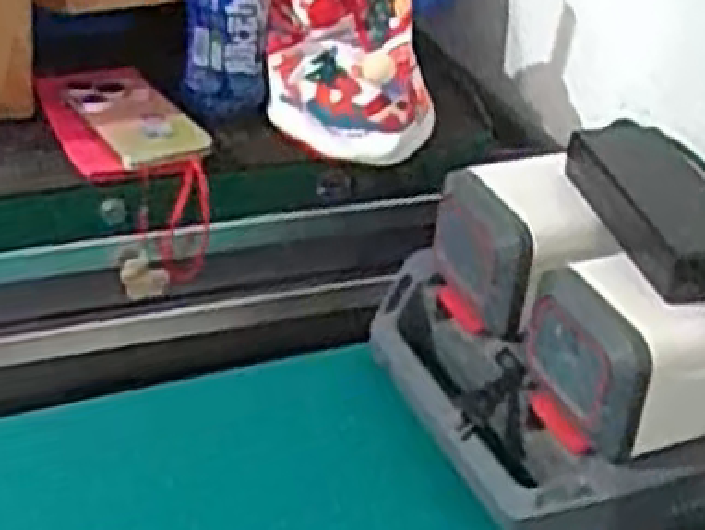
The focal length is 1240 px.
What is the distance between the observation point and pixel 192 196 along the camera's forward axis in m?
0.950

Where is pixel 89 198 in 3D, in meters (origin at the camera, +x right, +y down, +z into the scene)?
(-0.193, -0.049, 0.911)

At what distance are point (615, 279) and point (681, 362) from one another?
0.068 meters

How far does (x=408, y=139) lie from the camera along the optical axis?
3.184 feet

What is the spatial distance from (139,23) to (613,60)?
401 millimetres

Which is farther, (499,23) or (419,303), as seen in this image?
(499,23)

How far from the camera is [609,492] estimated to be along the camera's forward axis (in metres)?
0.791

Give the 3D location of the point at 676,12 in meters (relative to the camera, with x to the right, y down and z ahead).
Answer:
(0.253, -0.197, 0.959)

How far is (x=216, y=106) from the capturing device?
100.9cm

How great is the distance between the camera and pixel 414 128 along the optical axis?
0.965 metres

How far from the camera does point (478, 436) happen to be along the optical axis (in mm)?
856

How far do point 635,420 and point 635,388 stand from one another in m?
0.022

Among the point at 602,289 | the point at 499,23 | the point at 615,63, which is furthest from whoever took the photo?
the point at 499,23

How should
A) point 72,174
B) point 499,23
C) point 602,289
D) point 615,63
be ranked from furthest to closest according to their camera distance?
point 499,23 > point 615,63 > point 72,174 > point 602,289

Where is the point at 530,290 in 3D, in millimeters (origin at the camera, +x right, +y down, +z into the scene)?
(123, 18, 864)

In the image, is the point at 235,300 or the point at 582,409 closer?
the point at 582,409

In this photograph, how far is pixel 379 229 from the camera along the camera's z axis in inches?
39.64

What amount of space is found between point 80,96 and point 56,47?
0.077 meters

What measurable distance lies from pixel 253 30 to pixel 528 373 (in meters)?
0.349

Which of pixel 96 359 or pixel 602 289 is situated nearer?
pixel 602 289

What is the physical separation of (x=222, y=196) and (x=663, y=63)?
1.192ft

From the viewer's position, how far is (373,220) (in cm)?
100.1

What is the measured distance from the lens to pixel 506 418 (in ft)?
2.824
